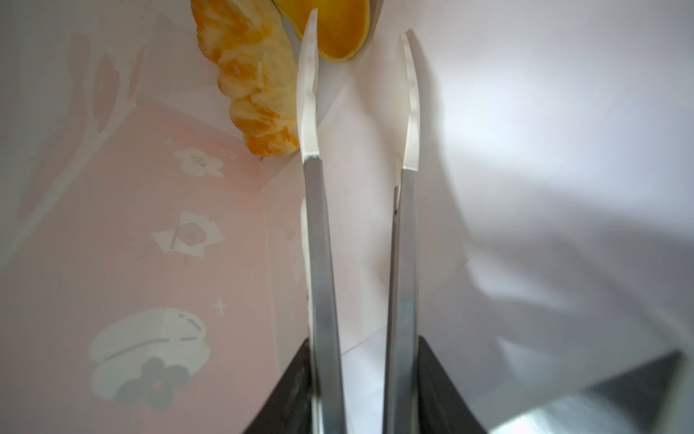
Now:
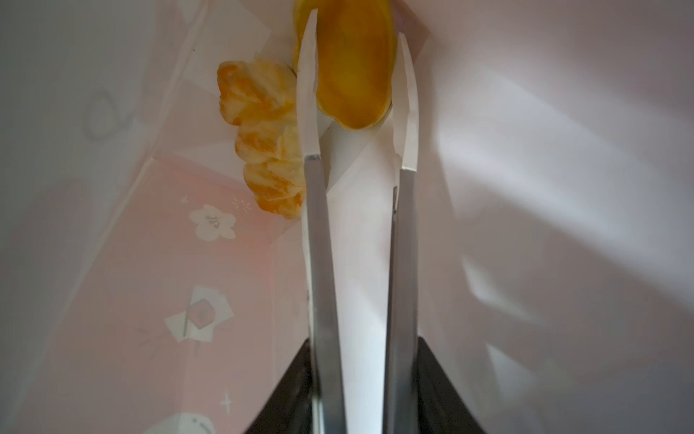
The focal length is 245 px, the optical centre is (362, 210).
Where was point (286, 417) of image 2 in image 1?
on the gripper
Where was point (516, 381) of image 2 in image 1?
[483, 300]
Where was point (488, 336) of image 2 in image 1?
[457, 267]
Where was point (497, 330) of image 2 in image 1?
[465, 259]
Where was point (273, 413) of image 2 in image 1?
on the gripper
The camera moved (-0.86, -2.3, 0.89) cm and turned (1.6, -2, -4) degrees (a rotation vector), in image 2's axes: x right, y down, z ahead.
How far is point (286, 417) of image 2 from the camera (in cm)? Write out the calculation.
In image 1: it moves with the camera, so can't triangulate
Estimated depth: about 6.2 cm
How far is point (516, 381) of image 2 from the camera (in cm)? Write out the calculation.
In image 1: (483, 300)
Lens distortion: small, but non-square pixels can throw off triangulation
Estimated depth: about 11.4 cm
